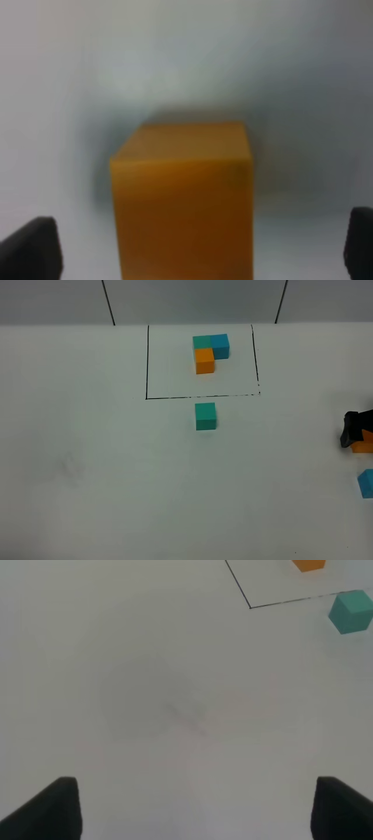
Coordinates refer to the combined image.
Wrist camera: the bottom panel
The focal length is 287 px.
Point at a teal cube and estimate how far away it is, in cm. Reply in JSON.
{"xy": [351, 612], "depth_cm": 33.8}
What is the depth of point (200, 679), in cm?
31.9
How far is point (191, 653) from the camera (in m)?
0.341
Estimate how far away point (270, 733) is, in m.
0.282
